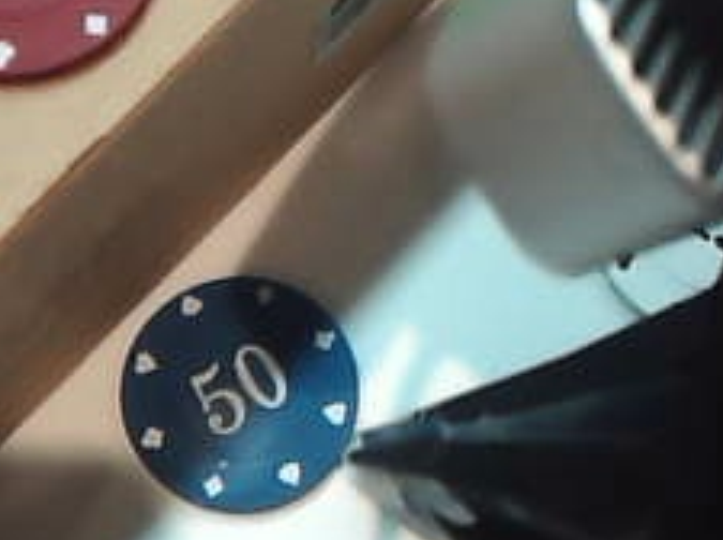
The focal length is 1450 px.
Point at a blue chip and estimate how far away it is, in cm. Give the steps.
Position in the image: (242, 380)
Endpoints: (239, 278), (239, 512)
Size in pixels = 512 - 278 = 234 px
Real size ≈ 3.8 cm
Distance from the camera = focal length × real size / size in pixels = 1450 × 3.8 / 234 = 23.5 cm
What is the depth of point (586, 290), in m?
0.24
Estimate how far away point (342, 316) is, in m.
0.24
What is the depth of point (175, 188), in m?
0.21
